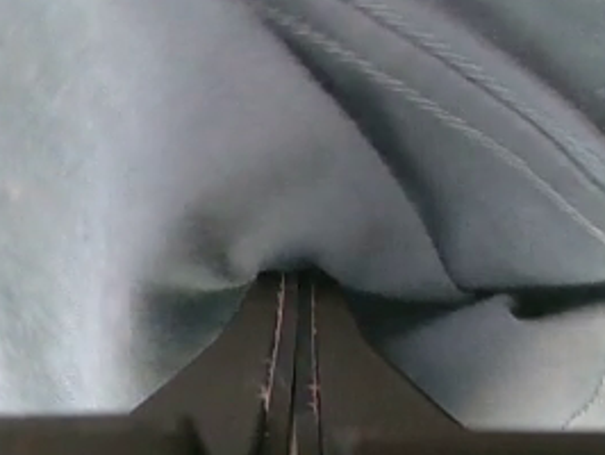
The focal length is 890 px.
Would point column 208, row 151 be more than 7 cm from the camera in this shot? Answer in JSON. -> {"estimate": true}
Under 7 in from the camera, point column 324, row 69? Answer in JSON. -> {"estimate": true}
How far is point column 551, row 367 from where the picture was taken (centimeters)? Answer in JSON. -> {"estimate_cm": 13.7}
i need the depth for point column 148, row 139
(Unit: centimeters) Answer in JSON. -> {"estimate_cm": 14.4}
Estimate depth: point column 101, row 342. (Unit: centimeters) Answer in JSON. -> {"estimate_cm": 16.5}
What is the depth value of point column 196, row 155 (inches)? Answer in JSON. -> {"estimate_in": 5.6}
